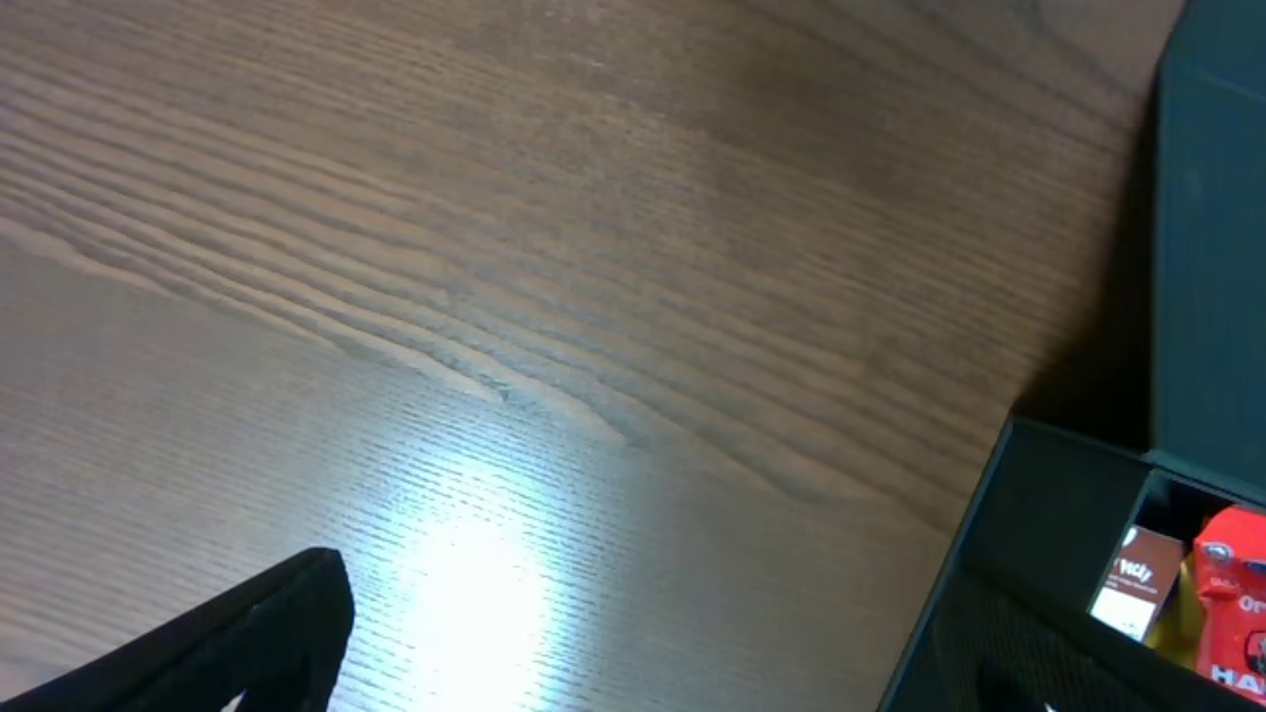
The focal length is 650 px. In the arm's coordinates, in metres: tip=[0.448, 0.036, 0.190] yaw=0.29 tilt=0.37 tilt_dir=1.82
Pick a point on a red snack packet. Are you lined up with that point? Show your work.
Red snack packet: pixel (1233, 536)
Spot straight below the gripper: (627, 394)
Error right in the picture ≈ 0.250 m
Error up in the picture ≈ -0.052 m
Picture right, in the arm's axes = (cos(yaw), sin(yaw)) = (cos(0.29), sin(0.29)) = (0.958, 0.286)
Picture up, in the arm's axes = (-sin(yaw), cos(yaw)) = (-0.286, 0.958)
Move = error right × picture right + error up × picture up = 0.250 × (0.958, 0.286) + (-0.052) × (-0.286, 0.958) = (0.254, 0.022) m
New position = tip + move = (0.448, 0.036) + (0.254, 0.022) = (0.702, 0.058) m
Length of the move = √(0.254² + 0.022²) = 0.255 m
Lined up (within 0.02 m)? 0.255 ≥ 0.02, so no
